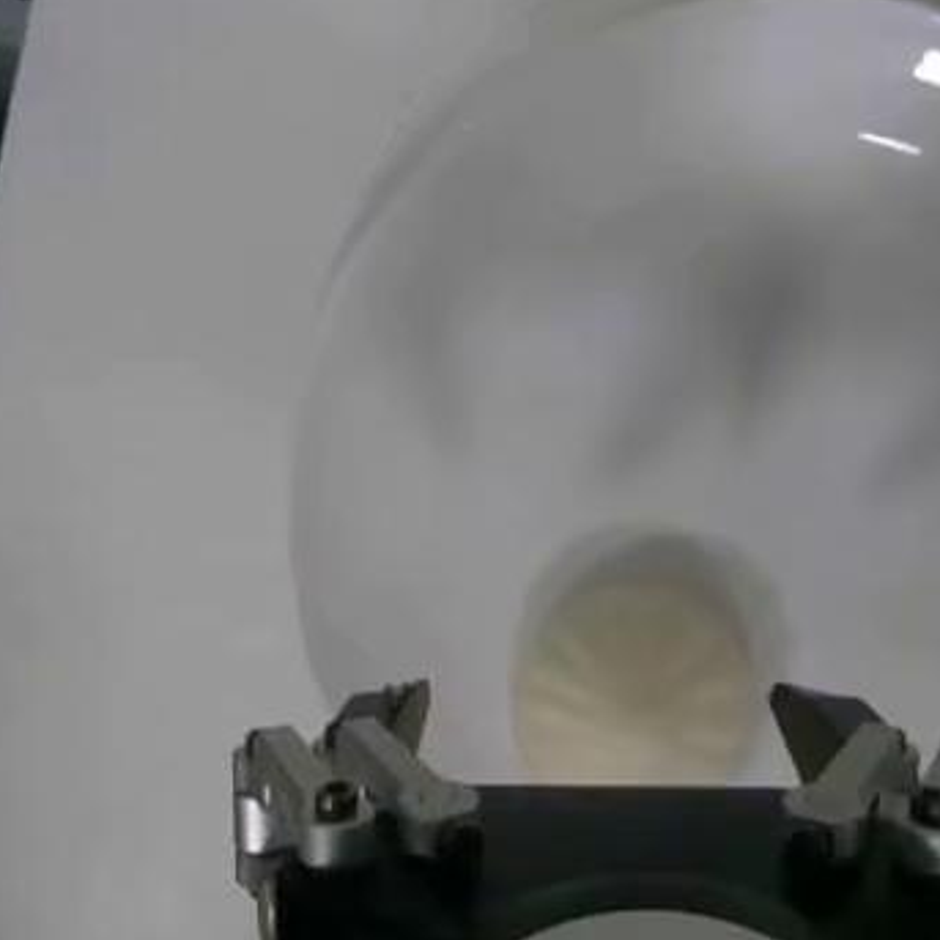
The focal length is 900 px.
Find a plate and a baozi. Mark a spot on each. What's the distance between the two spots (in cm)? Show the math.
Plate: pixel (826, 311), depth ≈ 29.2 cm
Baozi: pixel (634, 664), depth ≈ 28.3 cm
Difference in the image plane ≈ 13.0 cm
Depth difference = 29.2 − 28.3 = 0.9 cm
Straight-line distance = √(difference in the image plane² + depth difference²) = √(13.0² + 0.9²) = 13.0 cm
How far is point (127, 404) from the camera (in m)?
0.31
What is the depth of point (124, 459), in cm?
31.1
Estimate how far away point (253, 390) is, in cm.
30.8
